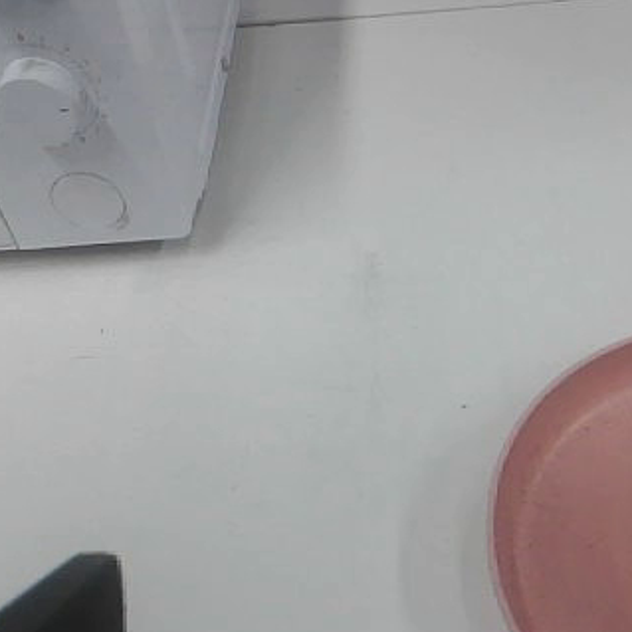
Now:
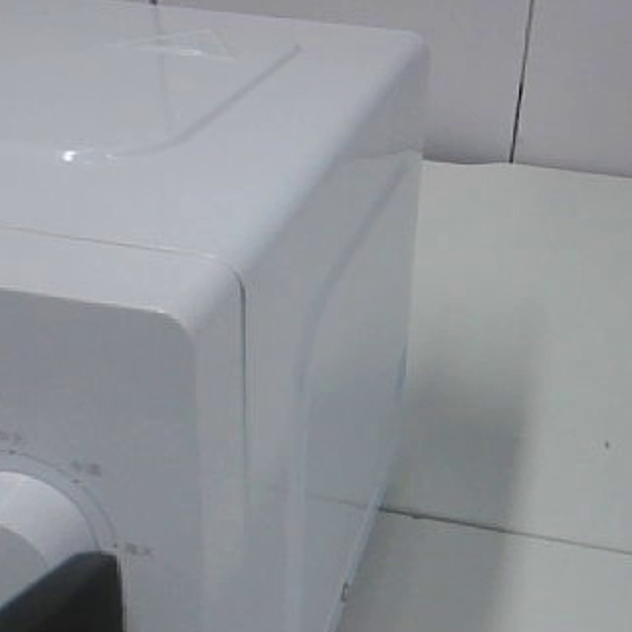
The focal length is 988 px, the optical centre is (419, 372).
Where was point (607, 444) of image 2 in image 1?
out of view
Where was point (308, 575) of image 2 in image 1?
[185, 18]
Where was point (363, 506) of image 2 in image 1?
[222, 1]
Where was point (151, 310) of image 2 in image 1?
out of view
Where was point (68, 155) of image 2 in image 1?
out of view
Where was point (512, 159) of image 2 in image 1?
out of view
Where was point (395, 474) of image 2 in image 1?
[249, 0]
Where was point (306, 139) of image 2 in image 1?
out of view
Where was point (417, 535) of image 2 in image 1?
[275, 35]
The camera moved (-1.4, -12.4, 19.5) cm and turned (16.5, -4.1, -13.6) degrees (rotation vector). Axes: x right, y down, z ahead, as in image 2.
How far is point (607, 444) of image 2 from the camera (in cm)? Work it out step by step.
In image 1: out of view, so can't triangulate
Depth by eye ≈ 58.7 cm
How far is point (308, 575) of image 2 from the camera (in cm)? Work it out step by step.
In image 1: (185, 18)
Lens distortion: small
Corrected for the turn = (185, 18) rotated by (-16.5, 4.1, 13.6) degrees = (321, 284)
Disparity in y = 284 - 575 = -291 px
Pixels from centre = 284 - 372 = -88 px
Depth = (focal length * move down - pixels from centre * move ahead) / disparity = (988 * (-12.4) - (-88) * 19.5) / (-291) = (-12251.2 - (-1716)) / (-291) = -10535.2 / (-291) = 36.2 cm
